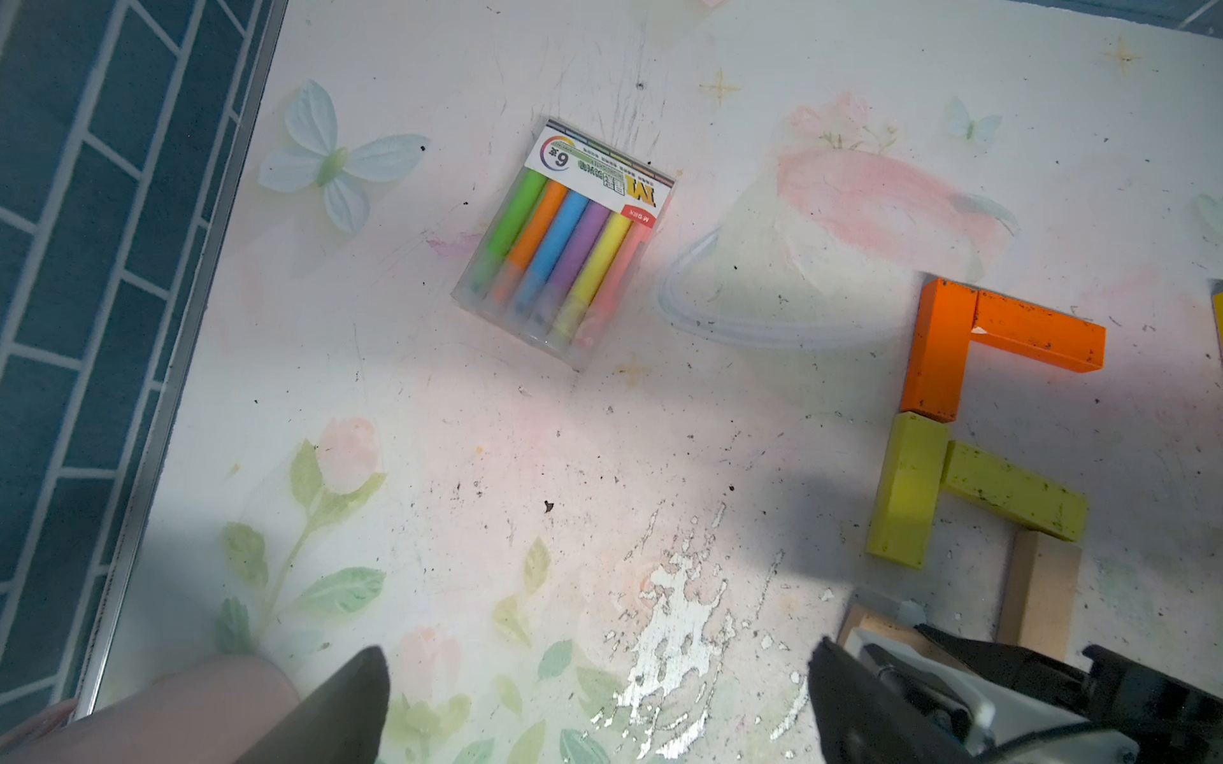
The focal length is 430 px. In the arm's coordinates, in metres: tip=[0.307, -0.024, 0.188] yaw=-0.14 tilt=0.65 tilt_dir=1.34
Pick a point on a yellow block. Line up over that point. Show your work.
Yellow block: pixel (1000, 486)
Spot straight below the gripper: (581, 545)
Offset right in the image ~ 0.269 m
Offset up in the image ~ 0.033 m
Image right, in the arm's axes = (cos(yaw), sin(yaw)) = (cos(-0.14), sin(-0.14)) = (0.990, -0.140)
Image up, in the arm's axes = (-sin(yaw), cos(yaw)) = (0.140, 0.990)
Move = offset right * image right + offset up * image up = 0.269 * (0.990, -0.140) + 0.033 * (0.140, 0.990) = (0.271, -0.005) m
Target = tip + move = (0.307, -0.024) + (0.271, -0.005) = (0.578, -0.029) m
Length of the move = sqrt(0.271**2 + (-0.005)**2) = 0.271 m
Lined up before the move (within 0.02 m)? 0.271 >= 0.02, so no
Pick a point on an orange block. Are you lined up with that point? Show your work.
Orange block: pixel (949, 300)
Spot straight below the gripper: (581, 545)
Offset right in the image ~ 0.251 m
Offset up in the image ~ 0.151 m
Image right, in the arm's axes = (cos(yaw), sin(yaw)) = (cos(-0.14), sin(-0.14)) = (0.990, -0.140)
Image up, in the arm's axes = (-sin(yaw), cos(yaw)) = (0.140, 0.990)
Move = offset right * image right + offset up * image up = 0.251 * (0.990, -0.140) + 0.151 * (0.140, 0.990) = (0.270, 0.114) m
Target = tip + move = (0.307, -0.024) + (0.270, 0.114) = (0.577, 0.090) m
Length of the move = sqrt(0.270**2 + 0.114**2) = 0.293 m
Lined up (within 0.02 m)? 0.293 >= 0.02, so no
